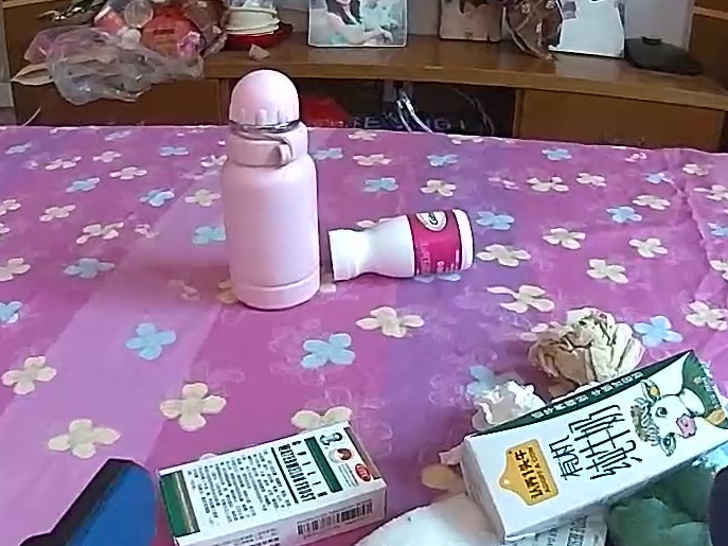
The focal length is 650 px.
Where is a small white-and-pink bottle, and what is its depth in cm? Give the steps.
Position in the image: (420, 243)
Edge pixels: (329, 254), (471, 238)
Size in pixels = √((471 − 329)² + (254 − 238)²) = 143 px
Real size ≈ 10.9 cm
Depth = focal length × real size ÷ size in pixels = 650 × 10.9 ÷ 143 = 49.5 cm
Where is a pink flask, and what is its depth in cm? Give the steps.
Position in the image: (267, 171)
Edge pixels: (221, 191), (316, 187)
Size in pixels = √((316 − 221)² + (191 − 187)²) = 95 px
Real size ≈ 6.6 cm
Depth = focal length × real size ÷ size in pixels = 650 × 6.6 ÷ 95 = 45.2 cm
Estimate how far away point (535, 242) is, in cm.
58.3
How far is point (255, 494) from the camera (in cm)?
28.5
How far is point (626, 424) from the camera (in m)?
0.27
